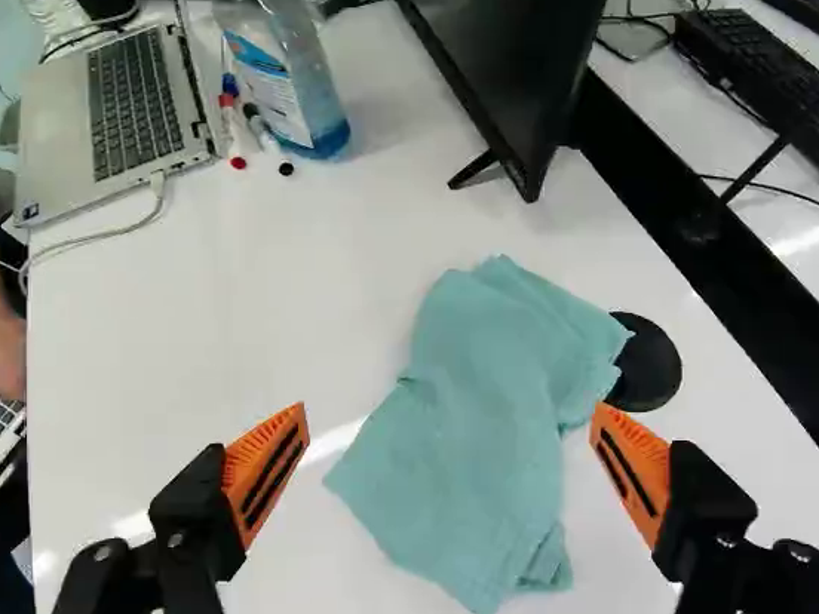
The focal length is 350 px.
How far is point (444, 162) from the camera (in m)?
0.398
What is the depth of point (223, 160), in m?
0.407
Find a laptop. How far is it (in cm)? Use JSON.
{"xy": [125, 104], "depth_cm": 43.1}
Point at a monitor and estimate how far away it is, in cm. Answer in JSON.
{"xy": [503, 52], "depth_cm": 27.1}
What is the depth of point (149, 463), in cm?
28.5
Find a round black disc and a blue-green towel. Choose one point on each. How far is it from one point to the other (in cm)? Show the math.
Round black disc: pixel (646, 364), depth ≈ 30.3 cm
Blue-green towel: pixel (474, 421), depth ≈ 26.6 cm
Difference across the image ≈ 15.7 cm
Depth difference = 30.3 − 26.6 = 3.7 cm
Straight-line distance = √(difference across the image² + depth difference²) = √(15.7² + 3.7²) = 16.1 cm
